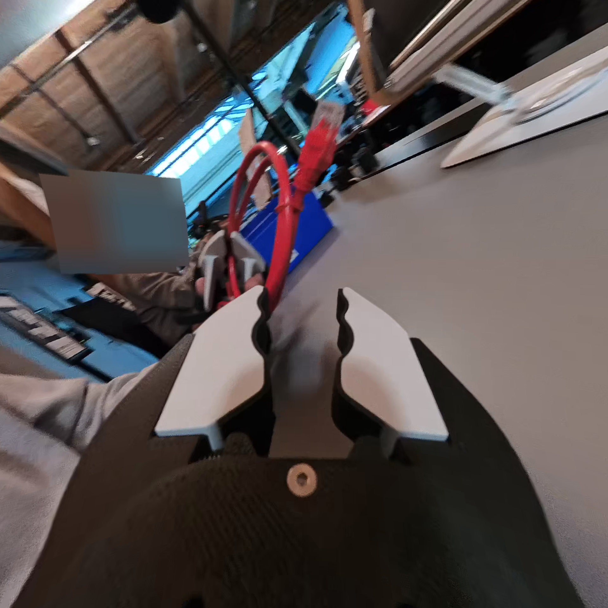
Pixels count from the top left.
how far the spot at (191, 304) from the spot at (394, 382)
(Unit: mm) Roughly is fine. Approx. 1093 millimetres
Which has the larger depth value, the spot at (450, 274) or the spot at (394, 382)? The spot at (450, 274)
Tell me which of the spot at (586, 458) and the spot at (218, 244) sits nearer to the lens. The spot at (586, 458)
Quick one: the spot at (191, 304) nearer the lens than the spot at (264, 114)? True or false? True
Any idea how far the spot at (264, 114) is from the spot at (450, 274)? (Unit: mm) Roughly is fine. Approx. 1800 millimetres
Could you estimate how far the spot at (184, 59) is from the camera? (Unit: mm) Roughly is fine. Approx. 4498 millimetres
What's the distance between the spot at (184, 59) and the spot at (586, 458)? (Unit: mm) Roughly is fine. Approx. 6588 millimetres
